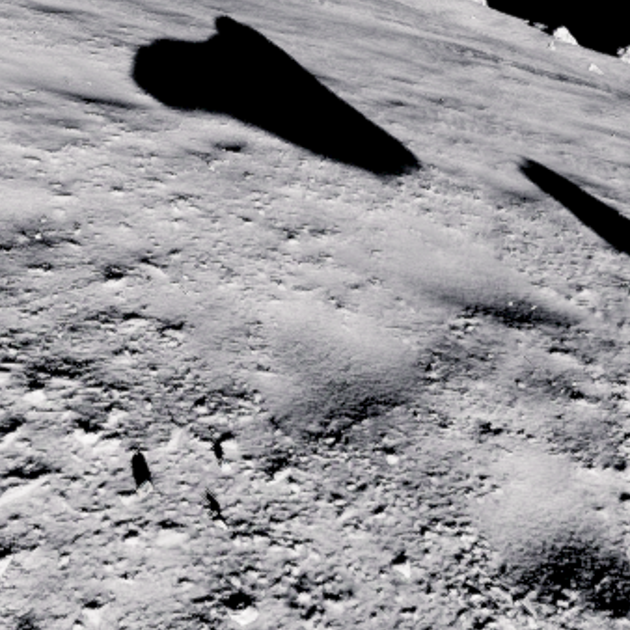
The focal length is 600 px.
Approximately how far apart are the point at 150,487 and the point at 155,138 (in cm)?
348

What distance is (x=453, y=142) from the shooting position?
739 cm

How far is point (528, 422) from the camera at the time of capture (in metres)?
3.24

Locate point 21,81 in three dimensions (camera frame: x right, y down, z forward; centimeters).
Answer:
(-263, -211, 511)

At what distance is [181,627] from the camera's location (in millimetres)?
1965

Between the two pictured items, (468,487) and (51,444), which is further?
(468,487)

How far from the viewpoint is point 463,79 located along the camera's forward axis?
38.6 ft

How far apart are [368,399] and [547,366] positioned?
1360 millimetres

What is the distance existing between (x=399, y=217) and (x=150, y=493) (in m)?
3.33

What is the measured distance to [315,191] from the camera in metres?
4.93

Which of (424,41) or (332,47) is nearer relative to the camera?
(332,47)

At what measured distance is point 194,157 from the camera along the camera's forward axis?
4809mm

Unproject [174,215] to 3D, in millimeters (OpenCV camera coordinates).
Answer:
(-947, -692, 3963)

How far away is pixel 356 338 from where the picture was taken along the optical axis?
342cm

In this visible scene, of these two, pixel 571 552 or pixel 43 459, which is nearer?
pixel 43 459

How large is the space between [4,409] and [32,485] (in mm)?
386

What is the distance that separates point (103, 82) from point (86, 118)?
1.03 metres

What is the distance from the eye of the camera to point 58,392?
254 cm

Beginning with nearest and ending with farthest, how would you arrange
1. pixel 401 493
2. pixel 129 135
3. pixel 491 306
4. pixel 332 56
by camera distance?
1. pixel 401 493
2. pixel 491 306
3. pixel 129 135
4. pixel 332 56

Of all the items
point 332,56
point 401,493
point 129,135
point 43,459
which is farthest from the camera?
point 332,56

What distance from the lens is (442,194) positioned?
224 inches

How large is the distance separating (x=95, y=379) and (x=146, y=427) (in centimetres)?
34

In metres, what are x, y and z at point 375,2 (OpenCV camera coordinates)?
(2.18, -11.22, 20.12)
